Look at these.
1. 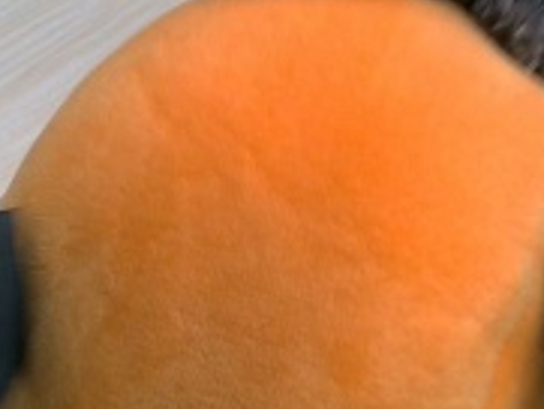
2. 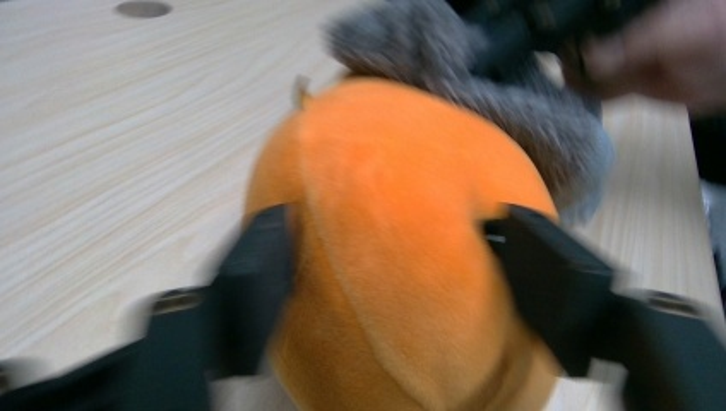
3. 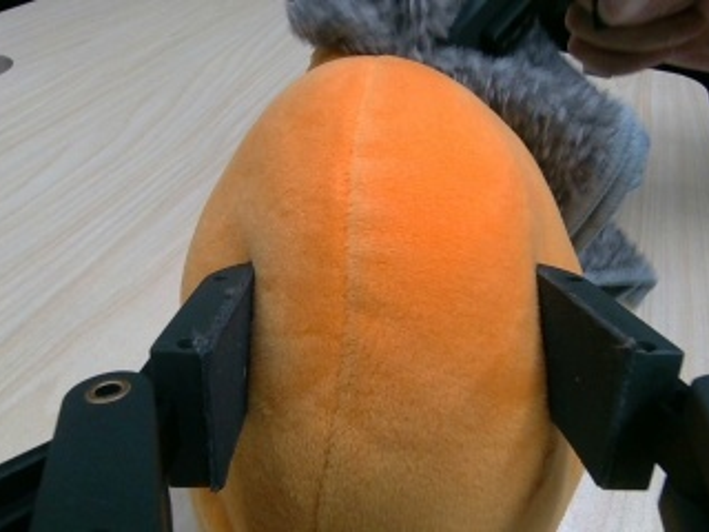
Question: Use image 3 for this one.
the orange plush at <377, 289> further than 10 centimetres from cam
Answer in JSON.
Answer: {"answer": false}

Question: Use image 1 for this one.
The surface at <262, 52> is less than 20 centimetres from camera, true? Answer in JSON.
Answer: {"answer": true}

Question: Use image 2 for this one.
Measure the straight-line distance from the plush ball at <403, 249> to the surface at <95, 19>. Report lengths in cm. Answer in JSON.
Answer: {"answer_cm": 40.8}

